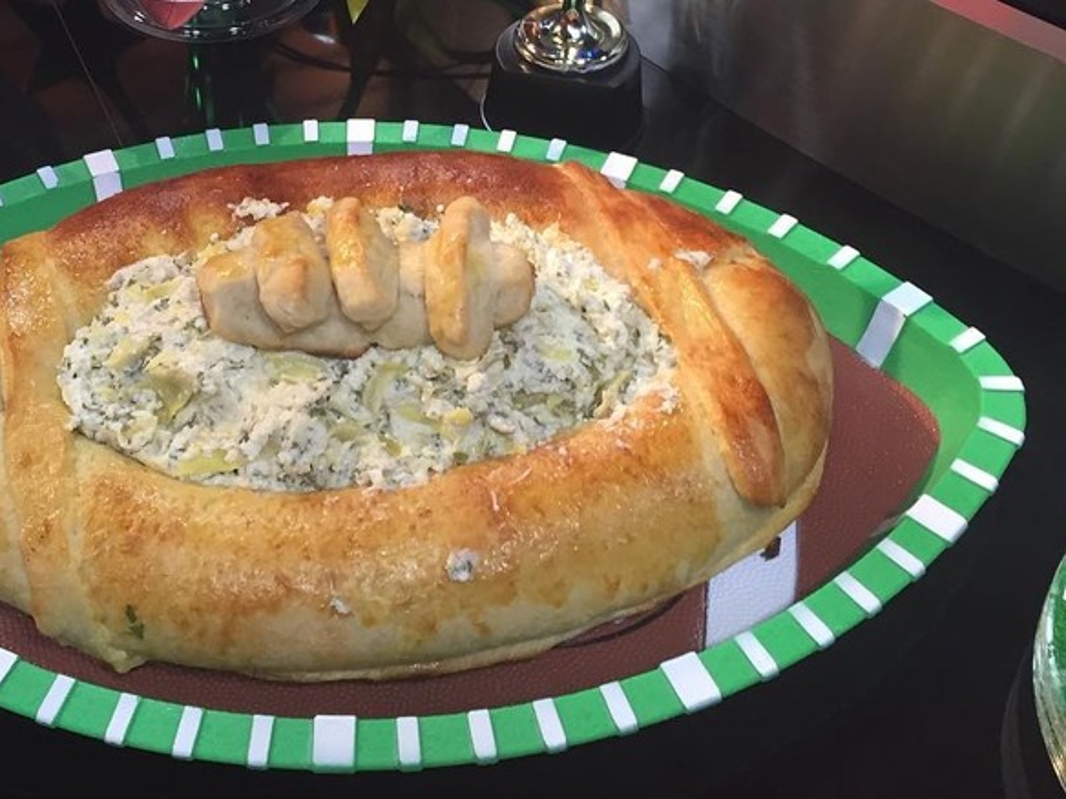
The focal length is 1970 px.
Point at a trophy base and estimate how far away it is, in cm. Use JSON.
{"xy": [566, 99], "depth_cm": 91.8}
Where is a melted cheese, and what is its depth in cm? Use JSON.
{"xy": [360, 396], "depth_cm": 68.3}
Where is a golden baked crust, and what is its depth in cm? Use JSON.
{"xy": [349, 546], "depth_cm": 64.6}
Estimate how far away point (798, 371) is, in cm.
69.9
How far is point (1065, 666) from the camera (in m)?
0.63
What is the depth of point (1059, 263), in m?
0.83
